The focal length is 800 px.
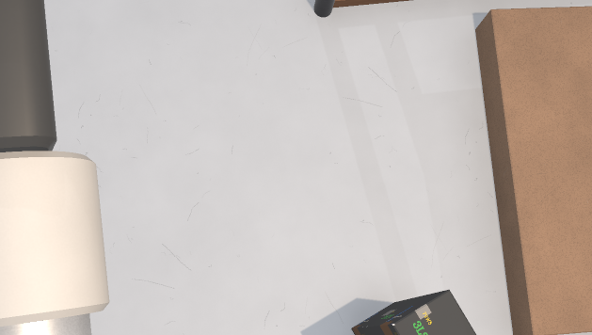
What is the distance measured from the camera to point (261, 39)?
25.08 inches

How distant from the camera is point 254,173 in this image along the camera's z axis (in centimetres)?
61.4

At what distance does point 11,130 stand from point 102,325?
316 millimetres

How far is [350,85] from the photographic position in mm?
635

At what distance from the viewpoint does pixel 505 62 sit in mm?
602

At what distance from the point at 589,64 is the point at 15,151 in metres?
0.46

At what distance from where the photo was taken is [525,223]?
57.7cm

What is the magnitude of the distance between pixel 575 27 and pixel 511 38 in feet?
0.17

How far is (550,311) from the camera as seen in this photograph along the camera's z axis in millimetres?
565

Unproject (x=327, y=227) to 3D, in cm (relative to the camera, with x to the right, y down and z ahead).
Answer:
(2.4, 4.6, 60.9)

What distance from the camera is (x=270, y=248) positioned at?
602 millimetres

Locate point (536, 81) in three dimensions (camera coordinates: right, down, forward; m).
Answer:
(0.183, -0.066, 0.601)

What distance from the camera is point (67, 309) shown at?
30.4 centimetres

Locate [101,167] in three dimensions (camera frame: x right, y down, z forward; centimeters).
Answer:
(-14.7, 0.0, 60.6)

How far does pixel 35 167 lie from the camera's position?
0.30m
